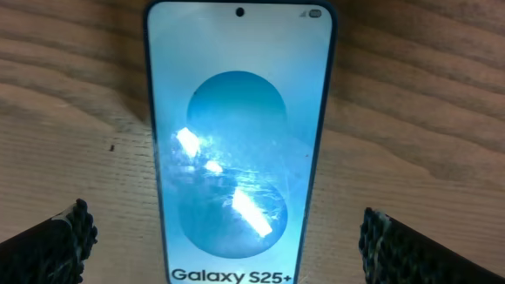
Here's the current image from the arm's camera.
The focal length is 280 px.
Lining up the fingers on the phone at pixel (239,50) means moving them 0.5 cm to the right and 5.1 cm up.
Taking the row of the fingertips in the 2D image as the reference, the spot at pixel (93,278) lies below it.
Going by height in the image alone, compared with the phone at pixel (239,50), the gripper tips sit lower.
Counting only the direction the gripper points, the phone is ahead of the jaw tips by 4.2 cm.
